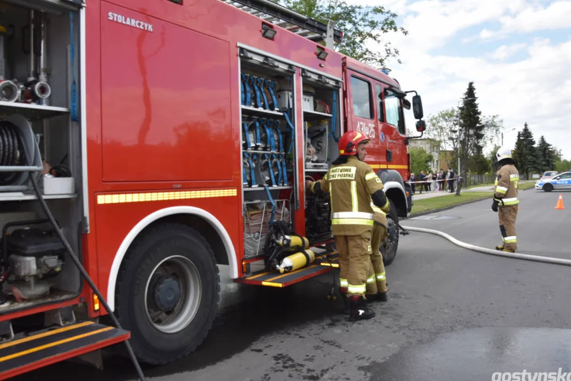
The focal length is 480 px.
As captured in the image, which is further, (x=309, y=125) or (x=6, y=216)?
(x=309, y=125)

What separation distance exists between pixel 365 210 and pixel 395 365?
5.60ft

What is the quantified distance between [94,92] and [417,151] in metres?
53.6

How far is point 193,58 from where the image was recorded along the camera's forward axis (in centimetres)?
402

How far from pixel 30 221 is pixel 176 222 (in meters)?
1.13

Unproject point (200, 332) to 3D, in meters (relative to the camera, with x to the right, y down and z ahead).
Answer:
(-0.71, 1.18, 4.02)

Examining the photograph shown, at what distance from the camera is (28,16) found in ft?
10.8

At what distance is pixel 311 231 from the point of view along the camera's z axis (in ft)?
19.2

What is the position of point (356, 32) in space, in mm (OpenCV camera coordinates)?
(2650, -5929, 17917)

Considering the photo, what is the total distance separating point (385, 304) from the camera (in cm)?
548

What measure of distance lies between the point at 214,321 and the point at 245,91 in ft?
7.77

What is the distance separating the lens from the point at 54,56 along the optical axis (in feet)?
10.8

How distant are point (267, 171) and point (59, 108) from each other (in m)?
2.49

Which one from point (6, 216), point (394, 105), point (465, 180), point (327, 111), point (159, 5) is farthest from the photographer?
point (465, 180)

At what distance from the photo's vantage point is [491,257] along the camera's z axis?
806 cm

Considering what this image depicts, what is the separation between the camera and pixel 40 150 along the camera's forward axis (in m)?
3.40

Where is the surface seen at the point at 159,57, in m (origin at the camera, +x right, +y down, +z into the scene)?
(-0.97, -1.03, 3.71)

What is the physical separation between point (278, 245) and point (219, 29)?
7.12ft

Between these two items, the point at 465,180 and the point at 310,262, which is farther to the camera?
the point at 465,180

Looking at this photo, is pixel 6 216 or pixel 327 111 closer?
pixel 6 216

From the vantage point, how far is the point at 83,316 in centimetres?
336

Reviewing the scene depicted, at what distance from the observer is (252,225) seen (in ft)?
16.0

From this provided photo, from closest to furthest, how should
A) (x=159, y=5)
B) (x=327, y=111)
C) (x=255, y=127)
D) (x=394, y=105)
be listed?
(x=159, y=5), (x=255, y=127), (x=327, y=111), (x=394, y=105)
